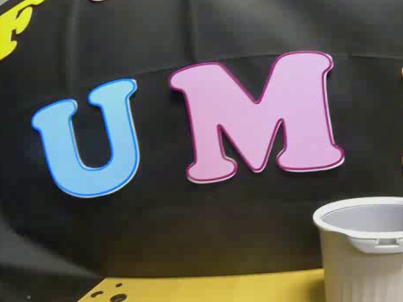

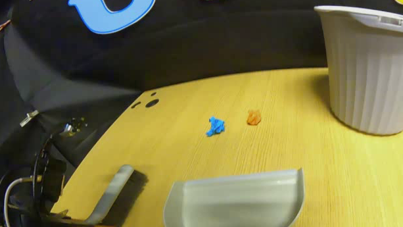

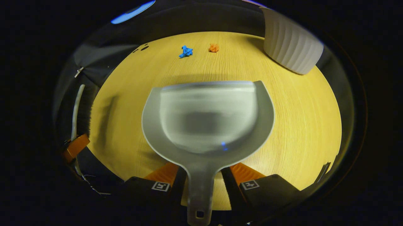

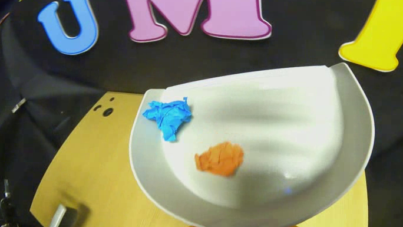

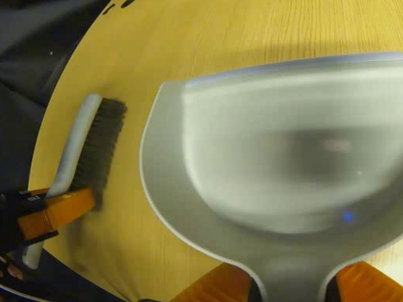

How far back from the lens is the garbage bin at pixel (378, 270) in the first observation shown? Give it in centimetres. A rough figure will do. roughly 30 cm
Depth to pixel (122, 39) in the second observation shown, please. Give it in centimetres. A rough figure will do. roughly 66 cm
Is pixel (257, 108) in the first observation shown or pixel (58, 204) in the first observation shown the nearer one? pixel (257, 108) in the first observation shown
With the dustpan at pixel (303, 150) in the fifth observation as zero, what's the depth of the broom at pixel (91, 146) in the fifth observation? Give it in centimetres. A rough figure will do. roughly 11 cm
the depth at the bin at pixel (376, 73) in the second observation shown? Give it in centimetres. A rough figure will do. roughly 24 cm
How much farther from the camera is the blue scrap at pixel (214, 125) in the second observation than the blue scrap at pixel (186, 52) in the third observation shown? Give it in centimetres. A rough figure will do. 21 cm
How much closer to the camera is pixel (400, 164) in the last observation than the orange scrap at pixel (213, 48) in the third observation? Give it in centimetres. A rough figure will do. 11 cm
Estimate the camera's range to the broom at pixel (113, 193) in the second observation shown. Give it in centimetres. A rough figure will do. roughly 33 cm
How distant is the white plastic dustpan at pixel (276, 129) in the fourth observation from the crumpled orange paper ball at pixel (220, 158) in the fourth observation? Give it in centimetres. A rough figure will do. roughly 6 cm
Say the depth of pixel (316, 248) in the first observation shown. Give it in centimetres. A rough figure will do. roughly 64 cm
